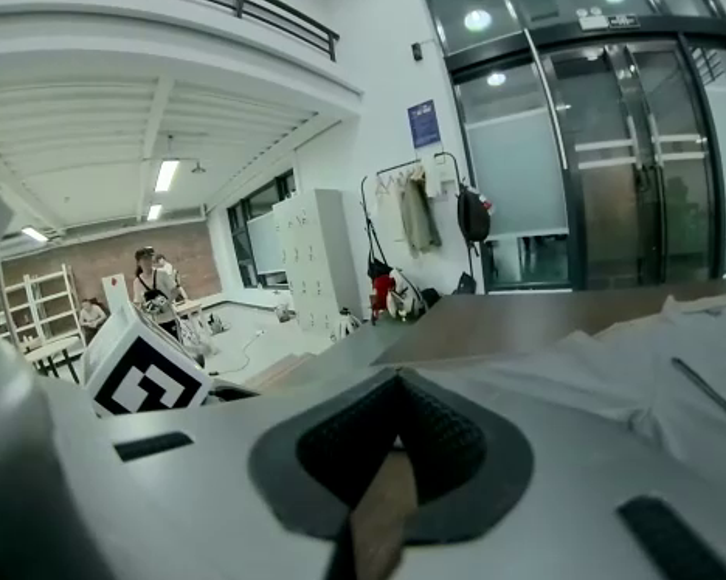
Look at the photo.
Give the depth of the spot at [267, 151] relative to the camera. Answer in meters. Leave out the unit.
3.396
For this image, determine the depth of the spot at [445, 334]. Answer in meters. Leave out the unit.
0.428
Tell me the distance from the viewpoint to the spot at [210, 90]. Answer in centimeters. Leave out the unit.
159.1
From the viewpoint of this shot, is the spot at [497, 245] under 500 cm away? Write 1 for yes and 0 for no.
1
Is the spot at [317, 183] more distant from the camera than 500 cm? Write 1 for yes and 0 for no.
0
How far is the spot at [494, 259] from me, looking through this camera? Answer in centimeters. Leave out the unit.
227.9
